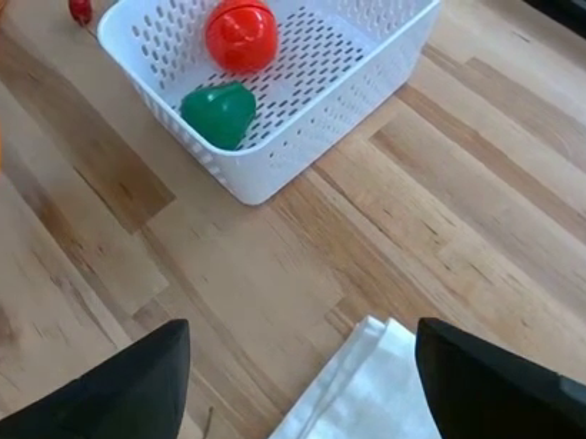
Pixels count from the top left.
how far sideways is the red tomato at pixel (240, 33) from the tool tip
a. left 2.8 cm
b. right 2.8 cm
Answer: a. left 2.8 cm
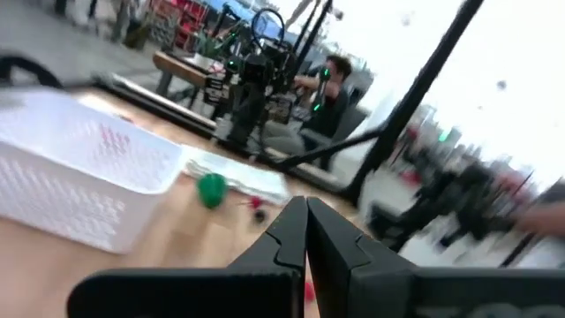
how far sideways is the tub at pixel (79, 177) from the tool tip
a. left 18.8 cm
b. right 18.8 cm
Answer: a. left 18.8 cm
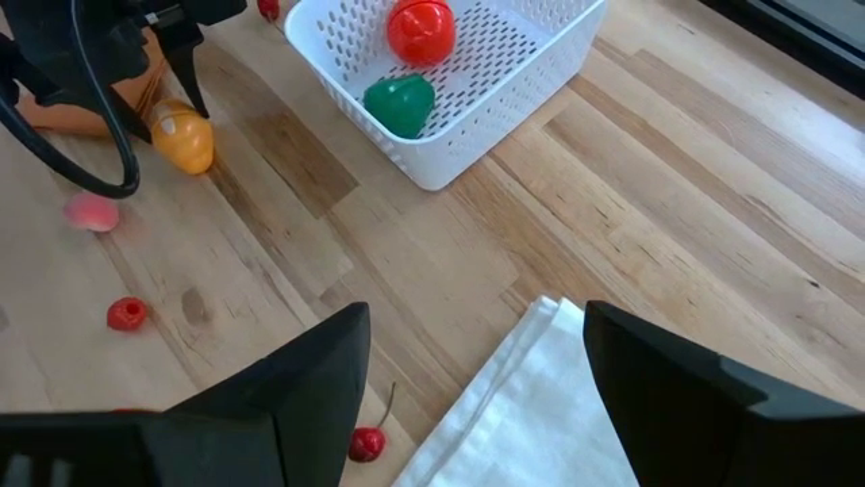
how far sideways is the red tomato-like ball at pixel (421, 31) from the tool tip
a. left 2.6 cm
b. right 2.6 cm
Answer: a. left 2.6 cm
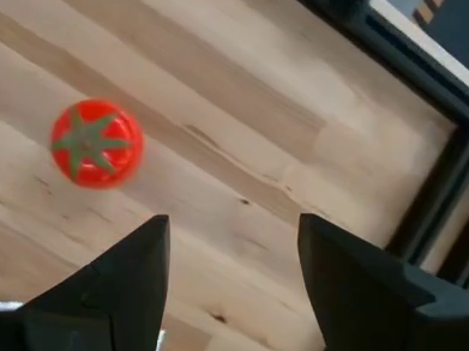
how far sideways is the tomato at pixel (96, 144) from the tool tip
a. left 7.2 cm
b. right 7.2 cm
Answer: a. left 7.2 cm
